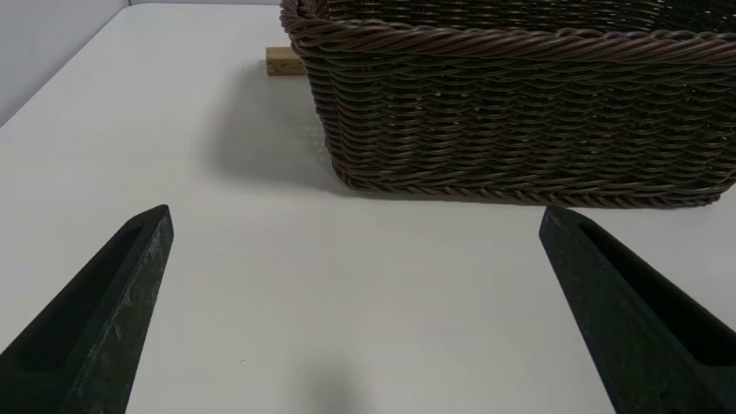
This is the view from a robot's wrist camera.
Do you have the brown basket in sight? Yes or no?
yes
From this vantage point, how far off is the surface at (x=252, y=55)? Answer in cm.
approximately 45.2 cm
